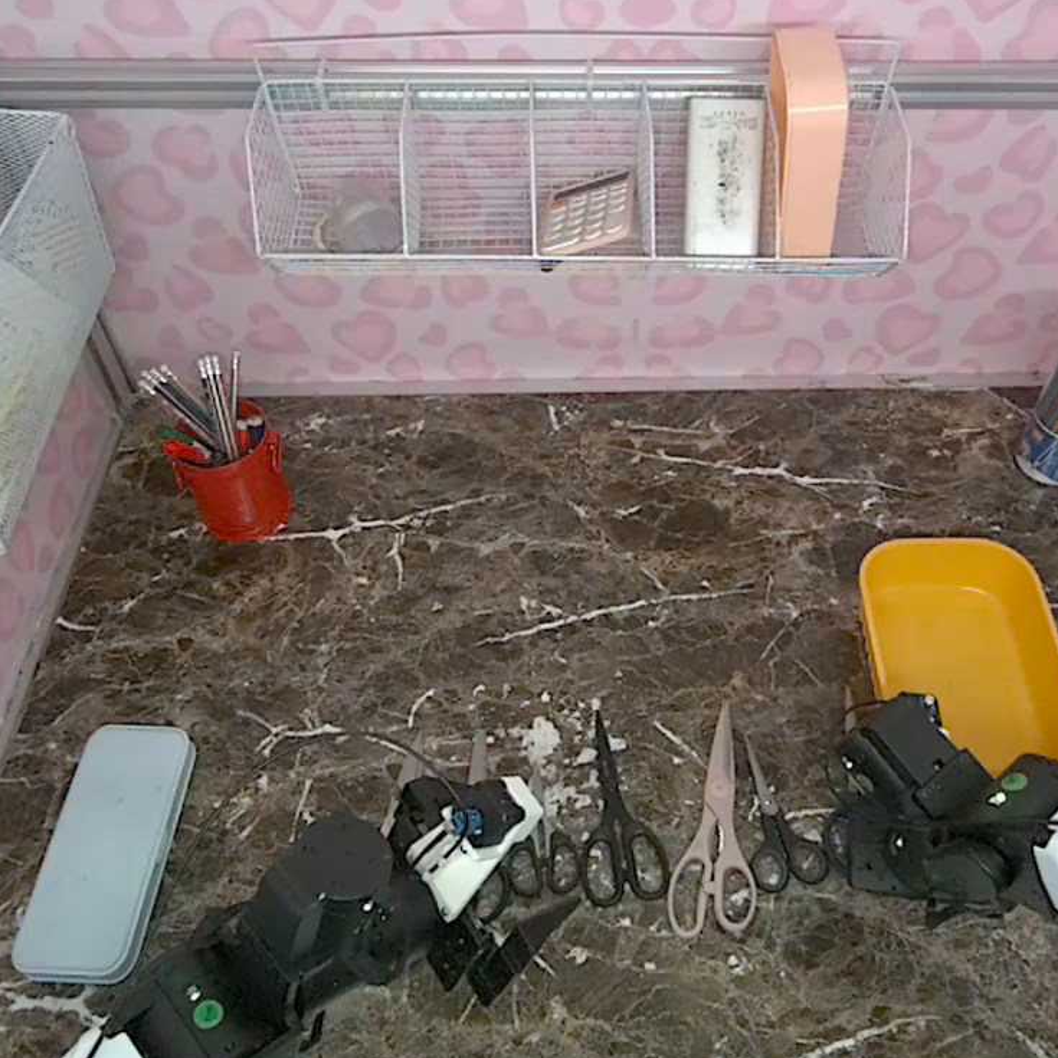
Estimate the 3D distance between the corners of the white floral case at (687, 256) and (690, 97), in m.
0.137
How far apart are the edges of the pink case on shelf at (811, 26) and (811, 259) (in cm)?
18.7
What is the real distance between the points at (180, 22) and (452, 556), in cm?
54.9
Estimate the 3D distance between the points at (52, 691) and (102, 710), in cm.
5.4
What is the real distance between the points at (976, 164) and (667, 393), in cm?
40.0
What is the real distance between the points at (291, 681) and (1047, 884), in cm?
66.7
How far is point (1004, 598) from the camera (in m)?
1.021
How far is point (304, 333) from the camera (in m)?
1.225
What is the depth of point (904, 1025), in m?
0.809
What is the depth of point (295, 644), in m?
1.027
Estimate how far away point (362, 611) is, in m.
1.048
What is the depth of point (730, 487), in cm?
114.2
